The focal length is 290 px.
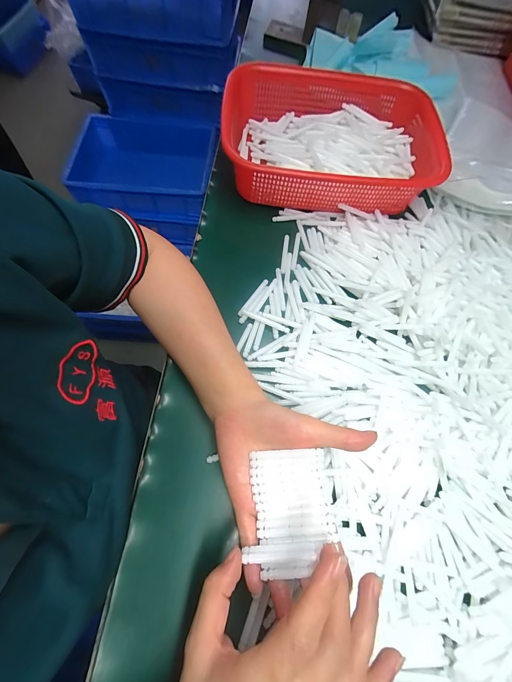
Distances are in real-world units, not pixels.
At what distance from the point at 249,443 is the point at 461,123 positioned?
21.81 inches

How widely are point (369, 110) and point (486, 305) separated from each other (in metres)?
0.341

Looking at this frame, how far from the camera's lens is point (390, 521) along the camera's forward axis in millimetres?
264

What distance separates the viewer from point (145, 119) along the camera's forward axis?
947mm

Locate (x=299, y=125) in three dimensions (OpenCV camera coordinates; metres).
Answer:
(0.065, -0.322, 0.440)

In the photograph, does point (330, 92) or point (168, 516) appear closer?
point (168, 516)

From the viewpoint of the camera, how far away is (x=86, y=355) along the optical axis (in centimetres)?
22.4

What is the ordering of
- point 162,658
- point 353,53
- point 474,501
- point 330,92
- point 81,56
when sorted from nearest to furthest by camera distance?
point 162,658 → point 474,501 → point 330,92 → point 353,53 → point 81,56

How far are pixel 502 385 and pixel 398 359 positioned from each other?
0.110m

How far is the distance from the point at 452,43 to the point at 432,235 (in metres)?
0.515

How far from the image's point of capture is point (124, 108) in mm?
922

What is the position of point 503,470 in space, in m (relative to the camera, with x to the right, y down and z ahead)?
(0.248, 0.130, 0.292)

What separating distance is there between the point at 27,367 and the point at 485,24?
902 millimetres

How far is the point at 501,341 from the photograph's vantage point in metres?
0.333

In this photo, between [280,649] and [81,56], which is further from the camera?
[81,56]

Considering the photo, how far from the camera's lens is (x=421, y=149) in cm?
41.1

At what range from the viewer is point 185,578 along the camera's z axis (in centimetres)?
25.7

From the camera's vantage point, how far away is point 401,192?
371mm

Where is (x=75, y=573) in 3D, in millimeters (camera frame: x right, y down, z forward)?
(-126, 162, 203)

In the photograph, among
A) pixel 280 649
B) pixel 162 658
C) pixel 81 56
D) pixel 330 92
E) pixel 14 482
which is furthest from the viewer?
pixel 81 56

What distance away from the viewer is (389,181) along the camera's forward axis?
35.0cm

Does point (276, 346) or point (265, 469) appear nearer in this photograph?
point (265, 469)

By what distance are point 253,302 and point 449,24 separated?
68.6 centimetres
